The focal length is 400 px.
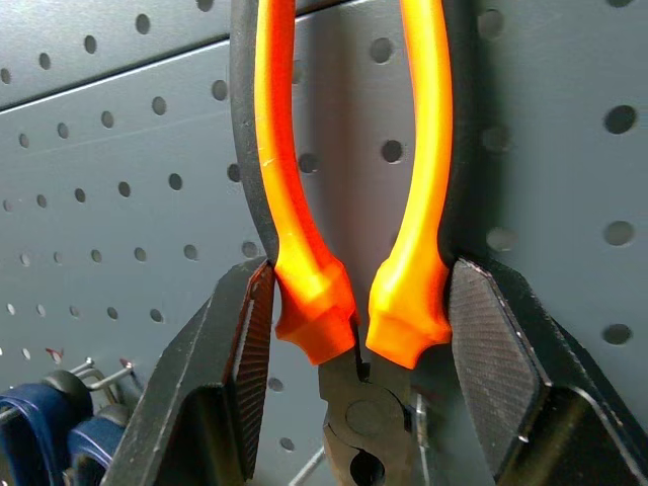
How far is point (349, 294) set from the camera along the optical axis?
94 millimetres

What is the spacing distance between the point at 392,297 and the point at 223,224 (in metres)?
0.066

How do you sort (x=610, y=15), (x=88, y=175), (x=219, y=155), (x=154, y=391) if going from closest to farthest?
(x=154, y=391), (x=610, y=15), (x=219, y=155), (x=88, y=175)

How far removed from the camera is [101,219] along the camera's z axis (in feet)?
0.496

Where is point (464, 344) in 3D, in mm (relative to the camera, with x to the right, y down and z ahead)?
(31, 22, 83)

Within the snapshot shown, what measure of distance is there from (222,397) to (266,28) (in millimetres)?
75

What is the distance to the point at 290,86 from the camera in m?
0.088

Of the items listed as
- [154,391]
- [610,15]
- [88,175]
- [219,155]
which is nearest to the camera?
[154,391]

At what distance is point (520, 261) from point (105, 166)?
14.0 centimetres

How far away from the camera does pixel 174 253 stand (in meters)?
0.141

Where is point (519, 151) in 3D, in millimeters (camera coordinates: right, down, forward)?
(48, -21, 94)

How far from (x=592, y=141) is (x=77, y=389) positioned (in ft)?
0.605

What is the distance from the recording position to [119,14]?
0.126 m

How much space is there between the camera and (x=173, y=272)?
143 mm

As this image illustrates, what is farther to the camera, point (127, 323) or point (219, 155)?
point (127, 323)

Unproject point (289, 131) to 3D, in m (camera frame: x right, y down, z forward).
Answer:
(-0.006, -0.024, 0.088)

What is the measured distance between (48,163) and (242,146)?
113 millimetres

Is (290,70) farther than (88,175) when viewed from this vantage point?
No

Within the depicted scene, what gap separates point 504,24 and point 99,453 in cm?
17.7

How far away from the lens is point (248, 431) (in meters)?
0.069

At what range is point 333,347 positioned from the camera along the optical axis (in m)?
0.093

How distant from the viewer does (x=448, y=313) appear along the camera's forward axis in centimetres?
9.2

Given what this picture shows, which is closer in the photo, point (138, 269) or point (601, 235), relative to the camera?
point (601, 235)
